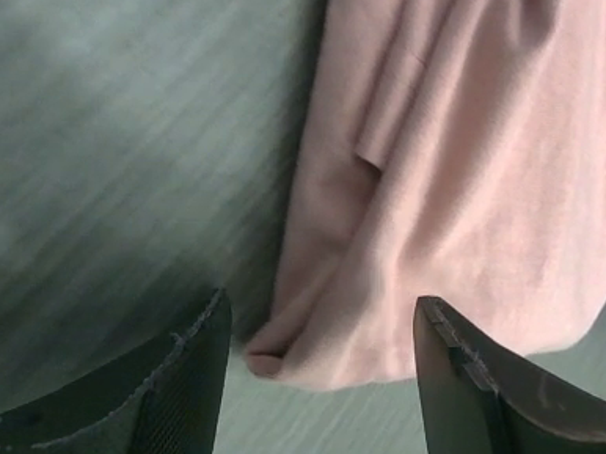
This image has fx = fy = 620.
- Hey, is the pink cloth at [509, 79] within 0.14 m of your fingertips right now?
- Yep
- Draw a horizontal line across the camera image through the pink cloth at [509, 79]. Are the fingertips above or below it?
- Below
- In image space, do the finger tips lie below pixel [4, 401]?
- Nope
